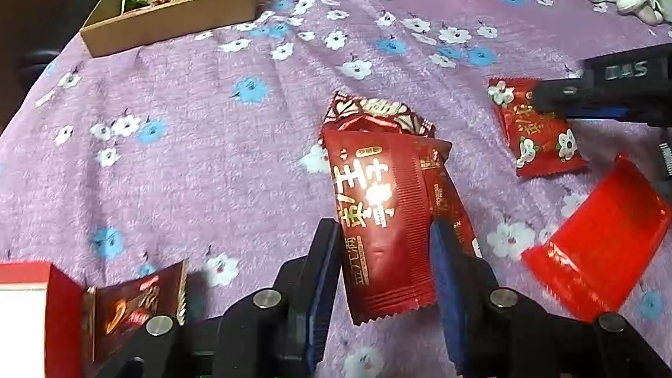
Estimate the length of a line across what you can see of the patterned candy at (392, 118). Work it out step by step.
Real size ≈ 6.8 cm
Edges: (328, 108), (434, 126)
Size in pixels = sqrt((434 - 328)^2 + (126 - 108)^2) = 108 px
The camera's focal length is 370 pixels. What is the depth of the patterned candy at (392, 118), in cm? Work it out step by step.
Depth = focal length * real size / size in pixels = 370 * 6.8 / 108 = 23.3 cm
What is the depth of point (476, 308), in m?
0.074
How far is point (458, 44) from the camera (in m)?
0.299
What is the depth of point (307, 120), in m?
0.238
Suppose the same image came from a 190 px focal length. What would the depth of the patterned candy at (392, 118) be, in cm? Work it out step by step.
Depth = focal length * real size / size in pixels = 190 * 6.8 / 108 = 12.0 cm
